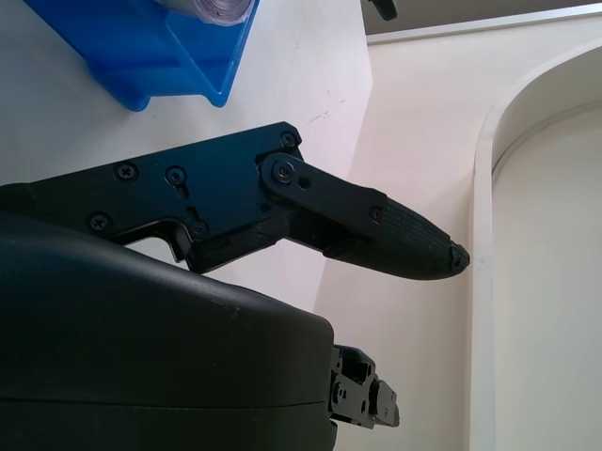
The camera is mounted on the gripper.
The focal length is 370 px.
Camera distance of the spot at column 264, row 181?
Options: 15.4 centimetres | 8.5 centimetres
8.5 centimetres
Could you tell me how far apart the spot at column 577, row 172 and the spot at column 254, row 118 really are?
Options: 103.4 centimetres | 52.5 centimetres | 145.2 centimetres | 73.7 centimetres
52.5 centimetres
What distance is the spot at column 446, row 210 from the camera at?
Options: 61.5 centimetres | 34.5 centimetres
61.5 centimetres
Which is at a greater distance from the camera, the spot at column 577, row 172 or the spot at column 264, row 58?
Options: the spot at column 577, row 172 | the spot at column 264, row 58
the spot at column 577, row 172
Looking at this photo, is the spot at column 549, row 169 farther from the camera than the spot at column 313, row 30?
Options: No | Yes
Yes
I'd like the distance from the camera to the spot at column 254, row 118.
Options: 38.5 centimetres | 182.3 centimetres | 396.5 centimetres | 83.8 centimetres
38.5 centimetres
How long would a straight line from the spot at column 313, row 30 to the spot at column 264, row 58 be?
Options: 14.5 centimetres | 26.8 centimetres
14.5 centimetres
